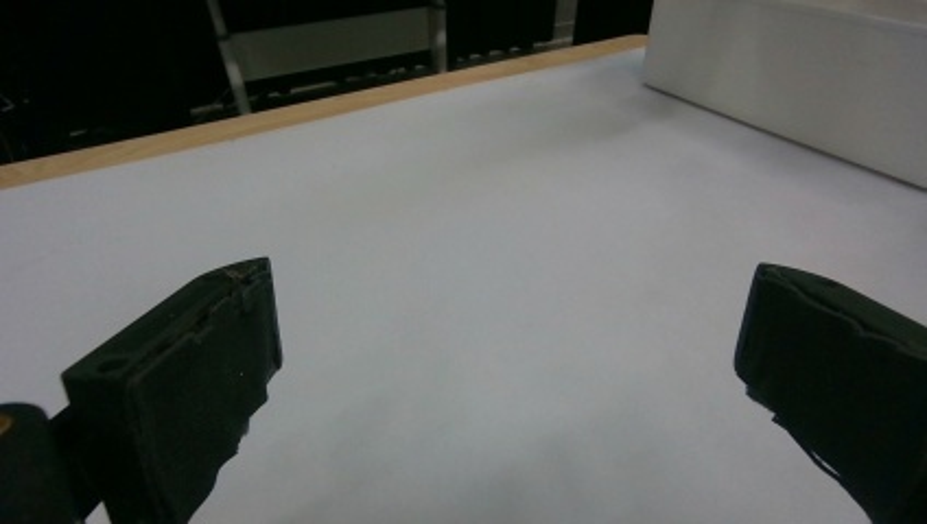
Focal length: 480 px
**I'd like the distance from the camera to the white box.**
Approx. 326mm

